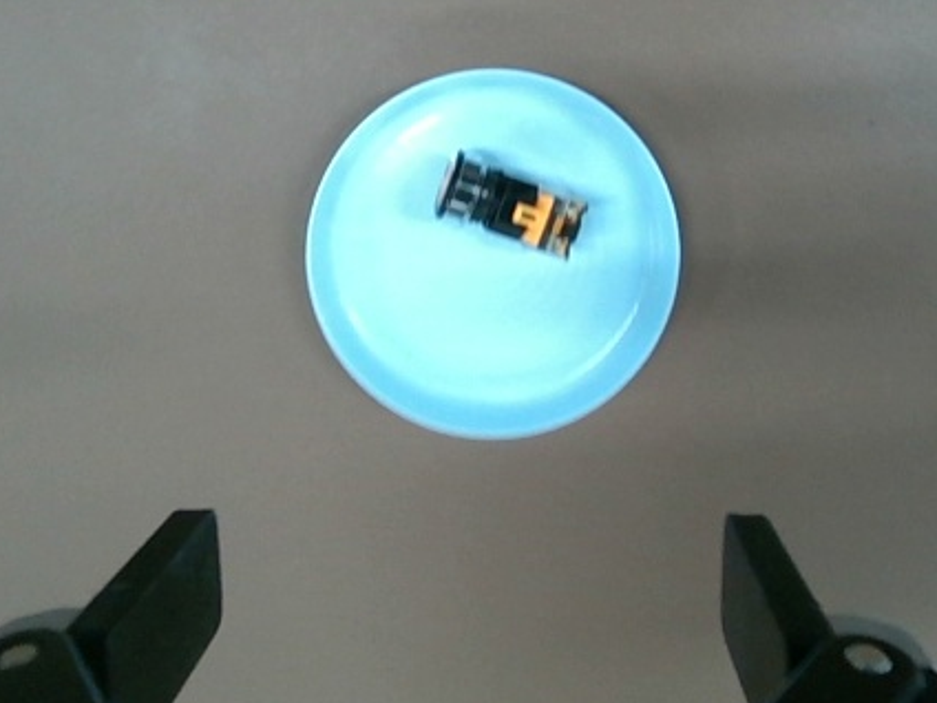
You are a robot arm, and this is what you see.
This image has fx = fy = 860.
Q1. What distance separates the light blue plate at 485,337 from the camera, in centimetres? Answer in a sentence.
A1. From the lens, the light blue plate at 485,337 is about 44.5 cm away.

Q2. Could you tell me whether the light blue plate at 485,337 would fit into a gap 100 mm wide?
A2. no

